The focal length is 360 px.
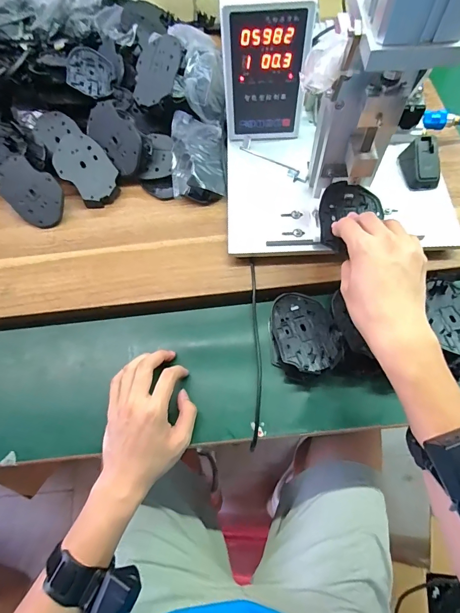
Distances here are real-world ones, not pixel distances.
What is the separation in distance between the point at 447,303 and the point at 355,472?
294mm

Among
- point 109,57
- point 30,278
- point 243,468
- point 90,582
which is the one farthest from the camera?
point 243,468

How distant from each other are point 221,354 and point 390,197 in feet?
1.020

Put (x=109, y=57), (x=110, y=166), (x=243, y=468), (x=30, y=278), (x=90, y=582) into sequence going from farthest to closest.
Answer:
1. (x=243, y=468)
2. (x=109, y=57)
3. (x=110, y=166)
4. (x=30, y=278)
5. (x=90, y=582)

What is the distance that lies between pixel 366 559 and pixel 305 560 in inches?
3.32

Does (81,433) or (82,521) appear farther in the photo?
(81,433)

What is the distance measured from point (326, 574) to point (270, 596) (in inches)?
3.30

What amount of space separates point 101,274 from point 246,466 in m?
0.802

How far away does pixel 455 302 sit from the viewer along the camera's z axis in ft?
1.502

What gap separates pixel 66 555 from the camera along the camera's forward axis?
0.354 m

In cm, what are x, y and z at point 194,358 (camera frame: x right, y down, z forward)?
(-4.6, 6.8, 46.9)

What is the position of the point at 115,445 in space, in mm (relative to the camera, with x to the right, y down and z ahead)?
(-125, 152, 391)

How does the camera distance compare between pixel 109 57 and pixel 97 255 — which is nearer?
pixel 97 255

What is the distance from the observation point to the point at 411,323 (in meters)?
0.319

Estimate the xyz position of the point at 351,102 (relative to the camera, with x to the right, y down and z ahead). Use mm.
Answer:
(120, -202, 355)

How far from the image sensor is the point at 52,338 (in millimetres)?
471

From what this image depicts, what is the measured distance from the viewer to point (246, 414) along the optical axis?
0.438 m

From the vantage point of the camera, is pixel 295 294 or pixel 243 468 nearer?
pixel 295 294

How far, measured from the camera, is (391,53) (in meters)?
0.262

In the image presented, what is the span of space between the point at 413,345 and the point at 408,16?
24.5cm

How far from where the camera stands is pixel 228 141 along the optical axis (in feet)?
1.826

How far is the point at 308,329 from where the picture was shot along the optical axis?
453 millimetres

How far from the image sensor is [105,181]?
0.534 m
